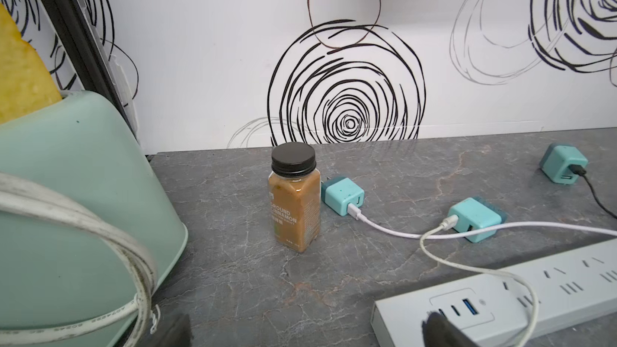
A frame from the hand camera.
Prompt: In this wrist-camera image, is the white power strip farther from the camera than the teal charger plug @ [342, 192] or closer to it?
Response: closer

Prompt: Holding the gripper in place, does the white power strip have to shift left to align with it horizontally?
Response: yep

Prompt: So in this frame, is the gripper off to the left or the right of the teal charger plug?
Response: left

